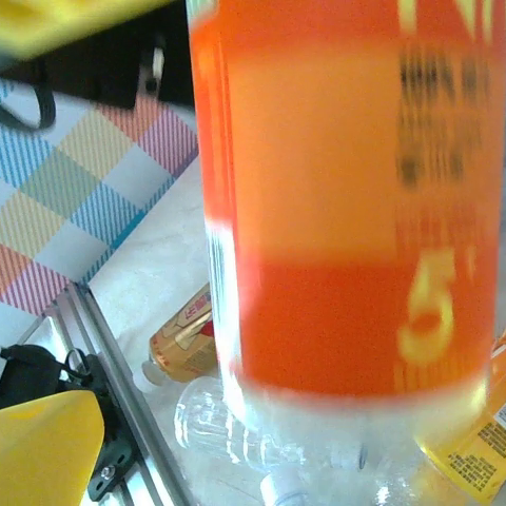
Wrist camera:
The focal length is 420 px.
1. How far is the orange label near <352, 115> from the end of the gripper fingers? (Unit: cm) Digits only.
6.5
